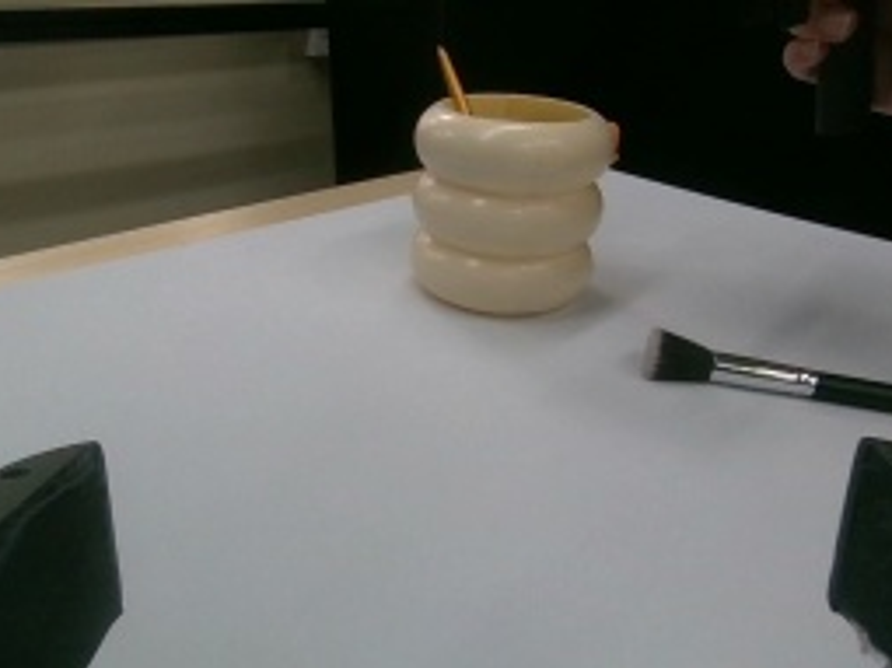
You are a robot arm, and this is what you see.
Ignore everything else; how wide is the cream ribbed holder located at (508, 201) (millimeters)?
96 millimeters
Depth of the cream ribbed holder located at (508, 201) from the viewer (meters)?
0.37 meters
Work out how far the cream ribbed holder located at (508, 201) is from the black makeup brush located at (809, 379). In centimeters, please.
16 centimeters
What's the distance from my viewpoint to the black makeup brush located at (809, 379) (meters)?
0.34 meters
